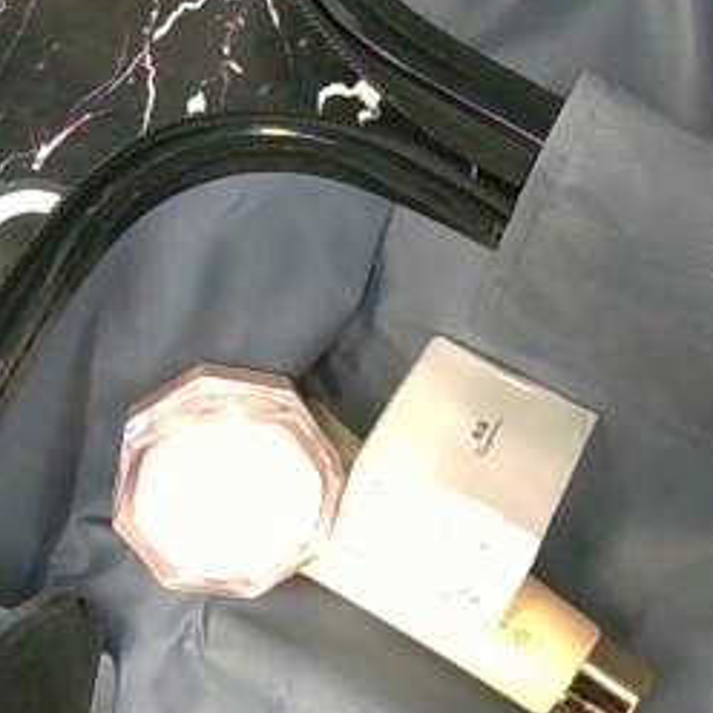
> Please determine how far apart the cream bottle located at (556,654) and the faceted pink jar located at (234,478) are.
I get 111 mm.
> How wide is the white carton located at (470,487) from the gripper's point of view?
The white carton located at (470,487): about 55 mm.
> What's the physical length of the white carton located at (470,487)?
That's around 88 mm.
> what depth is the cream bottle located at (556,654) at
I'd estimate 346 mm.
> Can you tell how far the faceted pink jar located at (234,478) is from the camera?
Its depth is about 323 mm.
